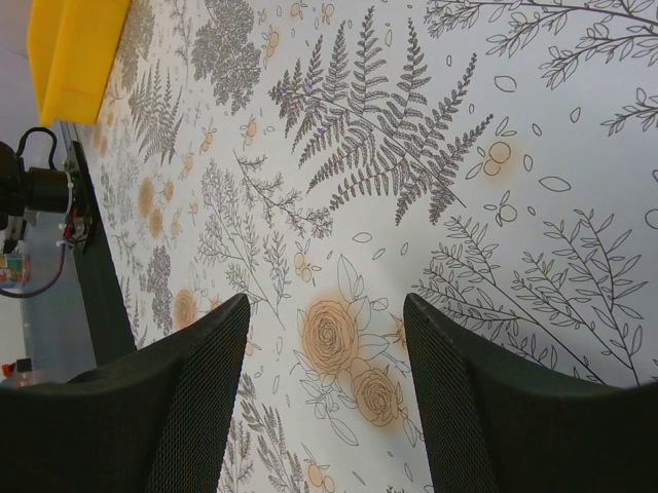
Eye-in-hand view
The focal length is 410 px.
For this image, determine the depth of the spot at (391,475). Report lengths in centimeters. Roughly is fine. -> 19 centimeters.
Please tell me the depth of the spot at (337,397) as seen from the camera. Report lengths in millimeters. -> 211 millimeters.
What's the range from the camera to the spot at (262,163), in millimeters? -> 268 millimeters.
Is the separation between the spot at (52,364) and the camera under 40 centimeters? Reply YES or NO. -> NO.
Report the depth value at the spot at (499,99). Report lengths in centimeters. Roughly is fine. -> 16 centimeters.
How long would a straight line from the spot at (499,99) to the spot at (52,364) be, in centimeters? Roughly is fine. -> 80 centimeters.
